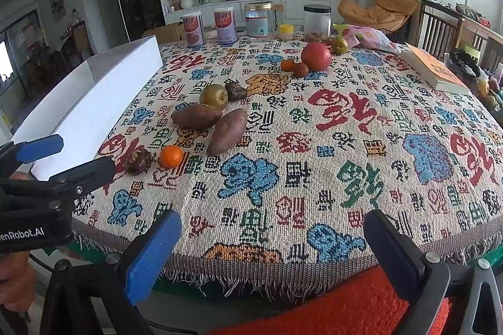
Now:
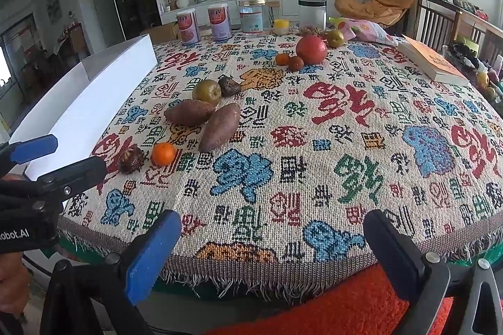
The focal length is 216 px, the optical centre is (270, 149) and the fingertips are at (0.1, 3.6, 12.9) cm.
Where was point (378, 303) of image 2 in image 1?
[378, 302]
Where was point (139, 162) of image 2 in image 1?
[147, 163]
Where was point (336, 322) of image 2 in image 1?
[337, 321]
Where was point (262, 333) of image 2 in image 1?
[264, 332]
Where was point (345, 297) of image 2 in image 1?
[347, 296]
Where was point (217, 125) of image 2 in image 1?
[224, 130]
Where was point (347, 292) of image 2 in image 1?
[348, 291]
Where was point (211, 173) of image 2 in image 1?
[218, 176]
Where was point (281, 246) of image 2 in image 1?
[286, 248]
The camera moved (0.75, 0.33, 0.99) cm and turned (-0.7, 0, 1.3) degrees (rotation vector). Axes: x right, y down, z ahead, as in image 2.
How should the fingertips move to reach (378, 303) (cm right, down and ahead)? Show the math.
Same point in image 1: (378, 302)
Lens distortion: too large to triangulate
Estimated depth ≈ 11.5 cm
Right of the camera ≈ 8.1 cm
Down from the camera ≈ 11.5 cm
Offset = (right, down, depth) - fingertips = (8.1, 11.5, 11.5) - (0.1, 3.6, 12.9) = (8.0, 7.9, -1.4) cm
Between the fingers? no
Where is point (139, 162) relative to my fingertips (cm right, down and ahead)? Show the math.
Same point in image 1: (147, 163)
Lens distortion: too large to triangulate
Estimated depth ≈ 26.3 cm
Right of the camera ≈ -18.4 cm
Down from the camera ≈ 1.8 cm
Offset = (right, down, depth) - fingertips = (-18.4, 1.8, 26.3) - (0.1, 3.6, 12.9) = (-18.5, -1.8, 13.4) cm
Between the fingers? no
